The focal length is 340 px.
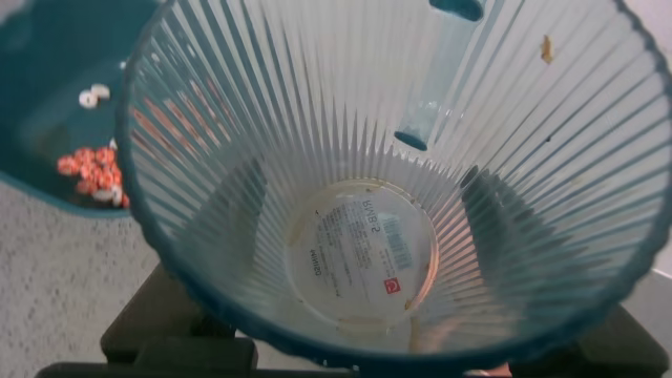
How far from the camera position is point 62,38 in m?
0.30

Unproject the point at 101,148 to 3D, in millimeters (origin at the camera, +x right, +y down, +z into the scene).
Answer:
(-223, -43, 325)

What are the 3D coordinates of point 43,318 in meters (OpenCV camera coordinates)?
(-0.229, 0.099, 0.267)

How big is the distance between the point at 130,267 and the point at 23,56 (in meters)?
0.20

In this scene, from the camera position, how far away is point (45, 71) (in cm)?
30.3

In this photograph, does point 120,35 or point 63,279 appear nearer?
point 63,279

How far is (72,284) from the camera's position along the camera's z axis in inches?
11.09

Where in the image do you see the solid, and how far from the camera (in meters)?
[89,172], 0.310 meters

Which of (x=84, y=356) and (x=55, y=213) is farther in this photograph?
(x=55, y=213)

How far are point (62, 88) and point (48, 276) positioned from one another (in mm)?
176

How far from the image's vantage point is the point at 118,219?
312 millimetres

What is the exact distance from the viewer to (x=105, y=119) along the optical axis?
33.6 centimetres

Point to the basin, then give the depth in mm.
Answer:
(37, 72), 298 mm

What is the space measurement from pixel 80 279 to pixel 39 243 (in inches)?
1.86

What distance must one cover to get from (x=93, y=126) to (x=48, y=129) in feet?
0.12

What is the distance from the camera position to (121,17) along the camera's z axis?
320 mm

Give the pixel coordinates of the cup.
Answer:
[390,158]

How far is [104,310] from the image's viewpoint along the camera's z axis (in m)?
0.28

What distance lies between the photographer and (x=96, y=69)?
334 millimetres

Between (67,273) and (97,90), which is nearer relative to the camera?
(67,273)
